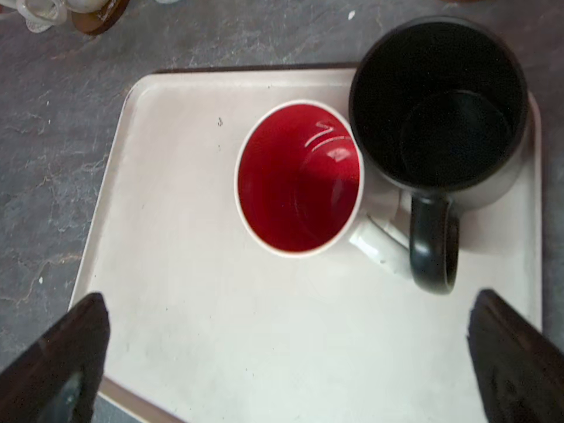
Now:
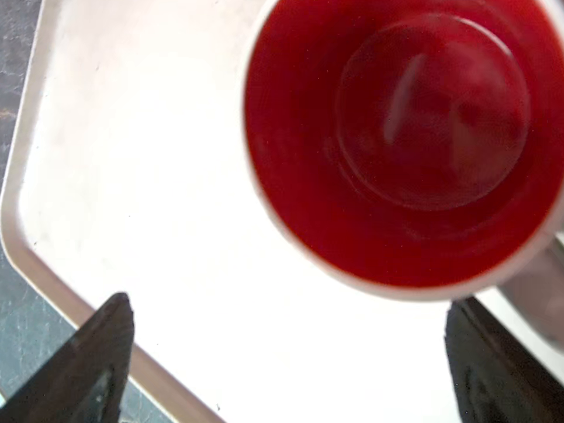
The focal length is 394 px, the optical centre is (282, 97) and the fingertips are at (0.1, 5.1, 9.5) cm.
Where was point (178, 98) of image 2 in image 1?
[198, 213]
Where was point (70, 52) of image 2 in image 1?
[123, 199]
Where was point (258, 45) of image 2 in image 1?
[241, 164]
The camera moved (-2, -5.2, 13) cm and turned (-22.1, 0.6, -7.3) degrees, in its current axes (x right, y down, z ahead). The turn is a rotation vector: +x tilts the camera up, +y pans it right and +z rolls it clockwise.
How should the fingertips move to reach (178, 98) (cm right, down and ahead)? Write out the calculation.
In image 1: (198, 213)
Lens distortion: small, but non-square pixels can throw off triangulation
Depth by eye ≈ 22.9 cm
Right of the camera = (x − centre x) × depth ÷ focal length = (178 − 282) × 22.9 ÷ 394 = -6.0 cm
Down from the camera = (y − centre y) × depth ÷ focal length = (98 − 97) × 22.9 ÷ 394 = 0.1 cm
Offset = (right, down, depth) − fingertips = (-6.0, 0.1, 22.9) − (0.1, 5.1, 9.5) = (-6.1, -5.0, 13.4) cm
Between the fingers? no
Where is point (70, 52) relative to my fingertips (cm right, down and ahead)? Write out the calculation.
In image 1: (123, 199)
Lens distortion: small
Corrected for the turn = (123, 199) rotated by (22.1, -0.6, 7.3) degrees = (119, 24)
Shift in x = 119 − 70 = 49 px
Pixels from centre = 119 − 282 = -163 px
Depth = (focal length × move right − pixels from centre × move ahead) ÷ shift = (394 × (-2) − (-163) × 13) ÷ 49 = (-788 − (-2119)) ÷ 49 = 1331 ÷ 49 = 27.2 cm
Right of the camera ≈ -14.7 cm
Down from the camera ≈ -2.8 cm
Offset = (right, down, depth) − fingertips = (-14.7, -2.8, 27.2) − (0.1, 5.1, 9.5) = (-14.8, -7.9, 17.7) cm
Between the fingers? no
